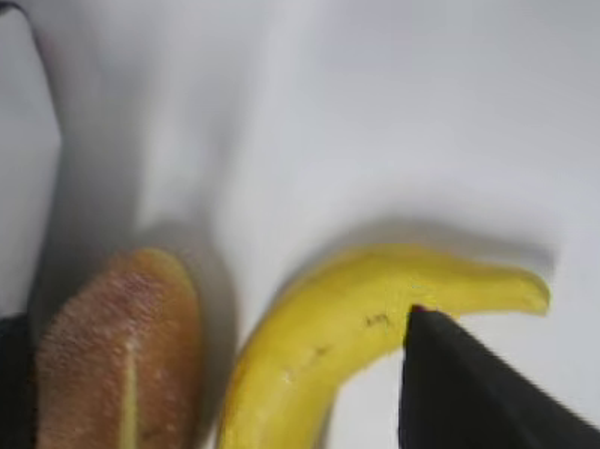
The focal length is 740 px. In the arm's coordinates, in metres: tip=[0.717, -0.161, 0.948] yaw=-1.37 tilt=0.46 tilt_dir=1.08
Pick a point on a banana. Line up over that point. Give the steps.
Banana: pixel (342, 319)
Spot straight below the gripper: (359, 231)
Offset right in the picture ≈ 0.001 m
Offset up in the picture ≈ -0.023 m
Picture right, in the arm's axes = (cos(yaw), sin(yaw)) = (cos(-1.37), sin(-1.37)) = (0.199, -0.980)
Picture up, in the arm's axes = (-sin(yaw), cos(yaw)) = (0.980, 0.199)
Move = offset right · picture right + offset up · picture up = 0.001 · (0.199, -0.980) + (-0.023) · (0.980, 0.199) = (-0.022, -0.006) m
New position = tip + move = (0.717, -0.161) + (-0.022, -0.006) = (0.695, -0.167) m
Distance to move = √((-0.022)² + (-0.006)²) = 0.023 m
Already lined up (within 0.02 m)? 0.023 ≥ 0.02, so no
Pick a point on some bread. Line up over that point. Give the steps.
Bread: pixel (121, 352)
Spot straight below the gripper: (359, 231)
Offset right in the picture ≈ -0.069 m
Offset up in the picture ≈ -0.036 m
Picture right, in the arm's axes = (cos(yaw), sin(yaw)) = (cos(-1.37), sin(-1.37)) = (0.199, -0.980)
Picture up, in the arm's axes = (-sin(yaw), cos(yaw)) = (0.980, 0.199)
Move = offset right · picture right + offset up · picture up = -0.069 · (0.199, -0.980) + (-0.036) · (0.980, 0.199) = (-0.049, 0.060) m
New position = tip + move = (0.717, -0.161) + (-0.049, 0.060) = (0.668, -0.101) m
Distance to move = √((-0.049)² + 0.060²) = 0.077 m
Already lined up (within 0.02 m)? 0.077 ≥ 0.02, so no
